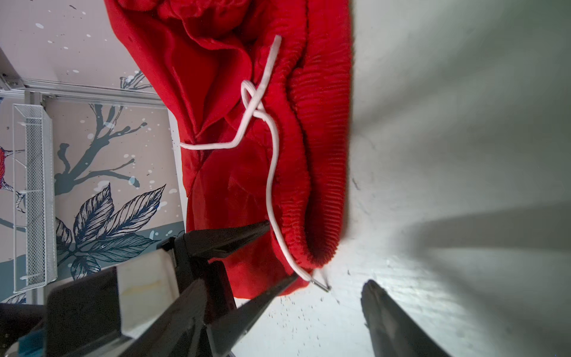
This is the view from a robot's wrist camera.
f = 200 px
Between the spot at pixel column 93, row 20 and the spot at pixel column 332, row 104, the more distant from the lens is the spot at pixel column 93, row 20.
Between the spot at pixel column 437, row 201 and the spot at pixel column 140, row 59, the greater distance from the camera belongs to the spot at pixel column 140, row 59.
From the lens, the spot at pixel column 100, row 244 is about 63.1 centimeters away.
Comparing the spot at pixel column 162, row 238 and the spot at pixel column 376, row 189, the smaller distance from the camera belongs to the spot at pixel column 376, row 189.
The distance of the spot at pixel column 437, row 201 from the spot at pixel column 100, row 244 is about 86.7 centimeters.
The estimated distance from the spot at pixel column 140, row 59 to the spot at pixel column 162, row 238 is 72.7 centimeters.
